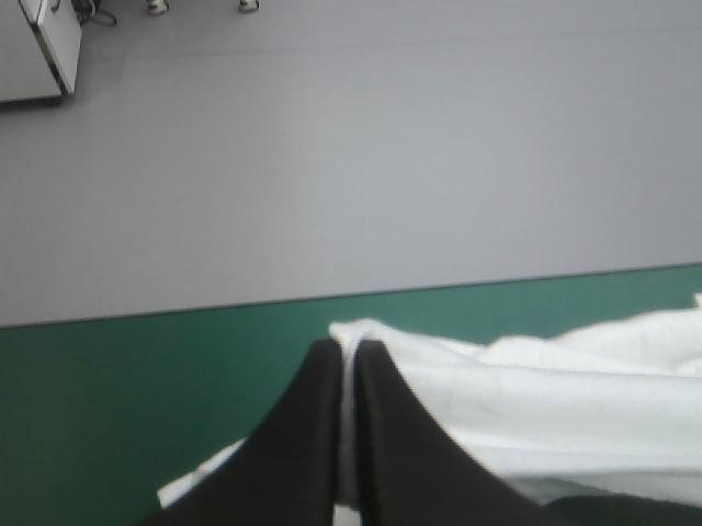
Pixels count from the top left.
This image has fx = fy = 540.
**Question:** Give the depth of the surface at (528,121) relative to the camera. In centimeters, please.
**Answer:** 48.7 centimeters

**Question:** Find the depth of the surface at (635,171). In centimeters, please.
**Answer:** 44.9 centimeters

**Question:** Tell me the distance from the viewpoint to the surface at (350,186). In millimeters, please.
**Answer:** 432 millimeters

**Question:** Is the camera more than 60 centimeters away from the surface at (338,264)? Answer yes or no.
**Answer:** No

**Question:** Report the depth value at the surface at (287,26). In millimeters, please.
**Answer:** 576 millimeters

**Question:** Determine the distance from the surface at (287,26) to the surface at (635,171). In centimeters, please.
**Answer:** 36.6 centimeters

